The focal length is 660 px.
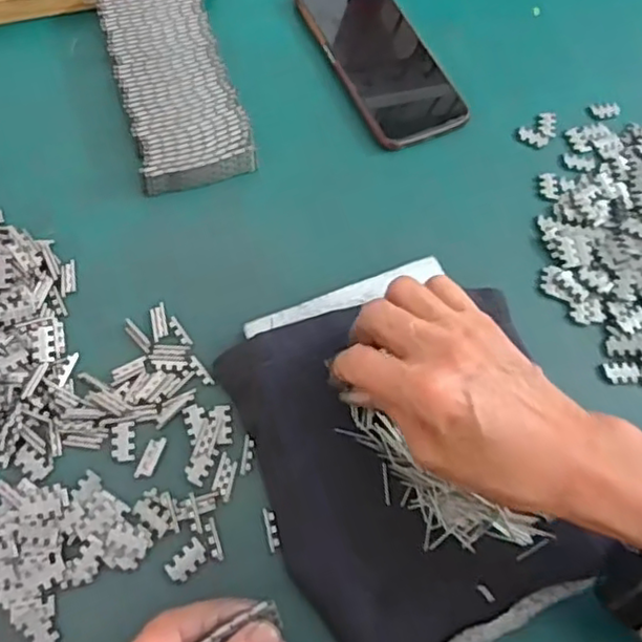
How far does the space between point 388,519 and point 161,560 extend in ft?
0.408

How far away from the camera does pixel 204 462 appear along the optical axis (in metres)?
0.395

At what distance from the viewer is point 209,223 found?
1.454 feet

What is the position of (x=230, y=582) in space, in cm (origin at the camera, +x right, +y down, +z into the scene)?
(-5.1, 13.5, 38.3)

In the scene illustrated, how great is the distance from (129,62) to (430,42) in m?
0.237

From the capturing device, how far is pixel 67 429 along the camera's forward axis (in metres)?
0.384

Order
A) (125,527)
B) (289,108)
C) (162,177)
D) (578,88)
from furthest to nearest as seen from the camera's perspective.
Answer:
(578,88)
(289,108)
(162,177)
(125,527)

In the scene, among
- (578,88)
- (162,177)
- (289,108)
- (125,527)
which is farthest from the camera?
(578,88)

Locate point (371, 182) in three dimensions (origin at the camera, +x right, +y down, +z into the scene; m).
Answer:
(0.036, -0.101, 0.473)

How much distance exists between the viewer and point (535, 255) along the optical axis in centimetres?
47.7

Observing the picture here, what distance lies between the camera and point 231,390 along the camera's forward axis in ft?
1.338

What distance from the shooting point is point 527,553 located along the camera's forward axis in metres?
0.405

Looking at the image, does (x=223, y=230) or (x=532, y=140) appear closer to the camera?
(x=223, y=230)

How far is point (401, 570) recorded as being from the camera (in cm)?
38.7

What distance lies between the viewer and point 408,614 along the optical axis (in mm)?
380

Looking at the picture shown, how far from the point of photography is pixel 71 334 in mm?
403

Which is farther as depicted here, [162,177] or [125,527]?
[162,177]

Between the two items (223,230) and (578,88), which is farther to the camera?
(578,88)

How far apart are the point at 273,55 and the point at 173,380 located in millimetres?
265

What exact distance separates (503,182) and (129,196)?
0.270 meters

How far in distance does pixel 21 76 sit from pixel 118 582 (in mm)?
359

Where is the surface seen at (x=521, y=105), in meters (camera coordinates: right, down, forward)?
(0.155, -0.170, 0.515)

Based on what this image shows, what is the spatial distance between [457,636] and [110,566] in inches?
7.15
